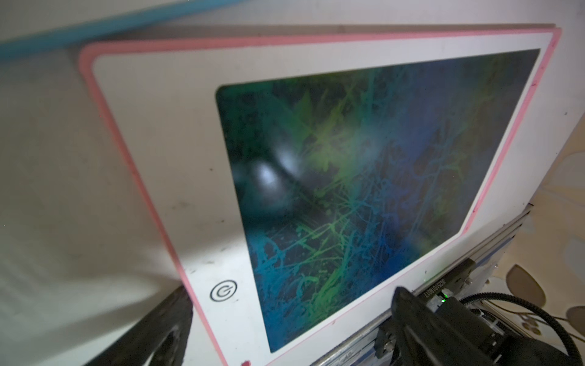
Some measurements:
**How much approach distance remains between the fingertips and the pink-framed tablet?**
2.5 centimetres.

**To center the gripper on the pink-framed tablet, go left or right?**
Right.

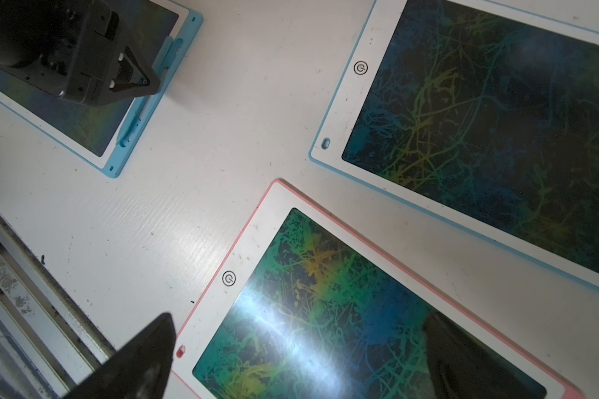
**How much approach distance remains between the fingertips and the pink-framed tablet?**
7.7 centimetres.

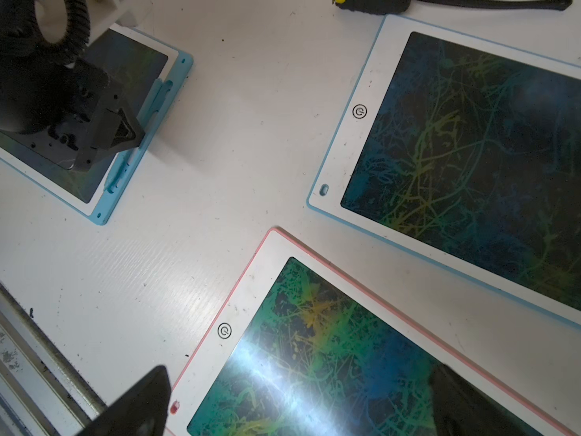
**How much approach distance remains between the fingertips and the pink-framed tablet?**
7.8 centimetres.

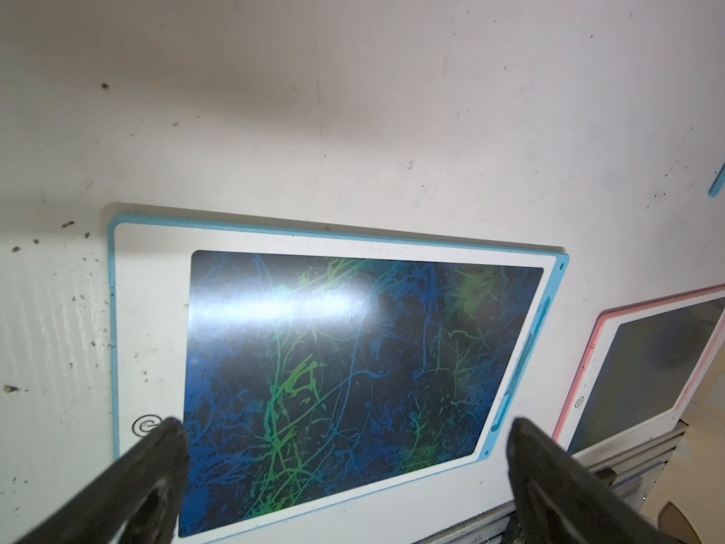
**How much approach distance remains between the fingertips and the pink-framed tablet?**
22.1 centimetres.

